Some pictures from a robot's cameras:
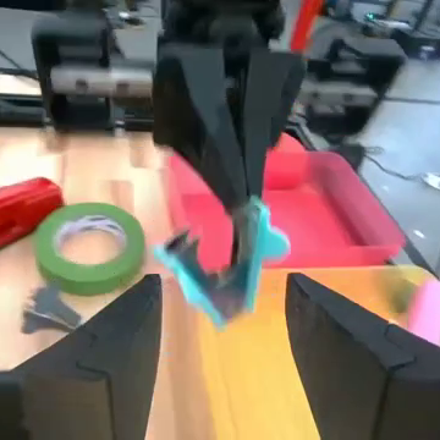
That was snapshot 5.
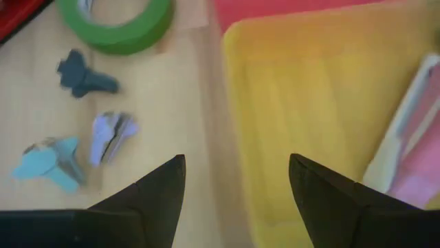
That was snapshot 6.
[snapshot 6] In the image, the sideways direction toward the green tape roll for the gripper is left.
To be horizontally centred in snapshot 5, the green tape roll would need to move right.
